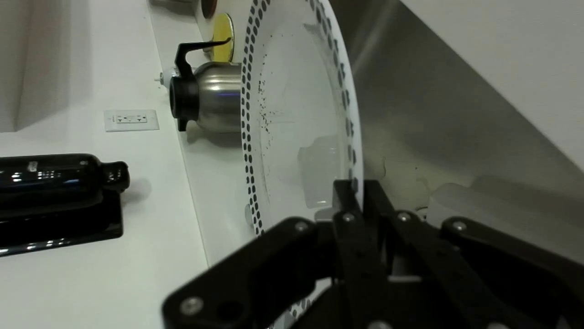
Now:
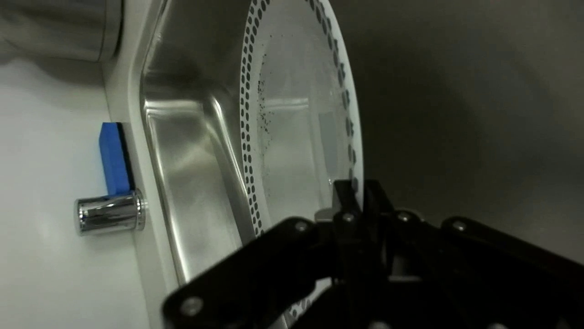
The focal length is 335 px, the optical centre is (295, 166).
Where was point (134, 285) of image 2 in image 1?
hidden
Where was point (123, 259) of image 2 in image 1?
hidden
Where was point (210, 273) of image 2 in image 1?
on the gripper
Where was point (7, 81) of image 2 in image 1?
[195, 150]
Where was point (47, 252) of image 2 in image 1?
[231, 236]
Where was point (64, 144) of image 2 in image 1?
[227, 180]
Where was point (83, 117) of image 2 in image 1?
[233, 165]
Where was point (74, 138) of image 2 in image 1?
[231, 176]
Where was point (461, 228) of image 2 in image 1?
on the gripper
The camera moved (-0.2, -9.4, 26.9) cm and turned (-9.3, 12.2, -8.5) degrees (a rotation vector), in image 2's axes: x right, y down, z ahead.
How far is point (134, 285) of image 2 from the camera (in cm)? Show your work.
In image 1: hidden, so can't triangulate
Depth by eye ≈ 41.3 cm
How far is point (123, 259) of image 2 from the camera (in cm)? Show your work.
In image 1: hidden, so can't triangulate
Depth by eye ≈ 41.9 cm
